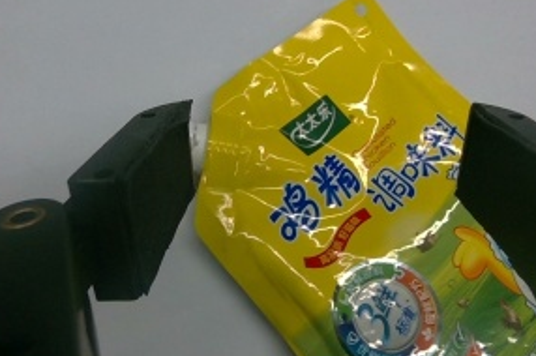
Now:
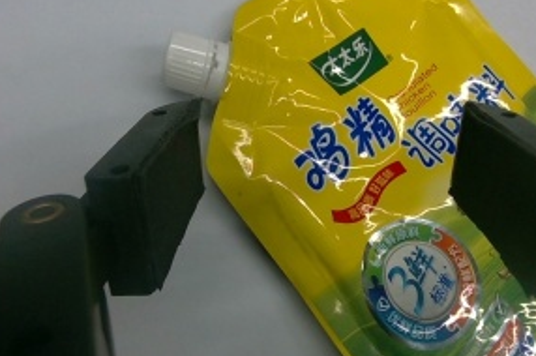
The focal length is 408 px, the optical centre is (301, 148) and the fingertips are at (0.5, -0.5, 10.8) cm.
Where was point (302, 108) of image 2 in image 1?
[274, 170]
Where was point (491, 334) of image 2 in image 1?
out of view
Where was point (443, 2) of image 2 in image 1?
[398, 62]
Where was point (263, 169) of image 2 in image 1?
[242, 227]
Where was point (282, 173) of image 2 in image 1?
[258, 229]
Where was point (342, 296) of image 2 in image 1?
[316, 334]
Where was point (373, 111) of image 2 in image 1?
[339, 166]
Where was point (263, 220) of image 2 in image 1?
[245, 271]
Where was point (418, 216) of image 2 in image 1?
[381, 257]
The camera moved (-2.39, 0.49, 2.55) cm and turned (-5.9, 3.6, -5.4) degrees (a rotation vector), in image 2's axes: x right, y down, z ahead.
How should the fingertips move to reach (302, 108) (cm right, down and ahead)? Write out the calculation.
Same point in image 1: (274, 170)
Lens distortion: small
Corrected for the turn = (274, 170) rotated by (5.9, -3.6, 5.4) degrees = (248, 124)
Parallax in x = 248 − 302 = -54 px
Pixels from centre = 248 − 301 = -53 px
Depth = (focal length × move right − pixels from centre × move ahead) / parallax = (408 × (-2.39) − (-53) × 2.55) / (-54) = (-975.12 − (-135.15)) / (-54) = -839.97 / (-54) = 15.6 cm
Right of the camera = (x − centre x) × depth / focal length = (302 − 301) × 15.6 / 408 = 0.0 cm
Down from the camera = (y − centre y) × depth / focal length = (108 − 148) × 15.6 / 408 = -1.5 cm
From the fingertips = (right, down, depth) − fingertips = (0.0, -1.5, 15.6) − (0.5, -0.5, 10.8) = (-0.5, -1.0, 4.8) cm
If I closed now, would that point be between the fingertips? no
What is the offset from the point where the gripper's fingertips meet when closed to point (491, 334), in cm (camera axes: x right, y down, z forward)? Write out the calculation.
Same point in image 1: out of view, so can't triangulate
Depth ≈ 13.8 cm
Right of the camera = (x − centre x) × depth / focal length = (491 − 301) × 13.8 / 408 = 6.4 cm
Down from the camera = (y − centre y) × depth / focal length = (334 − 148) × 13.8 / 408 = 6.3 cm
From the fingertips = (right, down, depth) − fingertips = (6.4, 6.3, 13.8) − (0.5, -0.5, 10.8) = (5.9, 6.8, 3.0) cm
If I closed now, would that point be between the fingertips? no
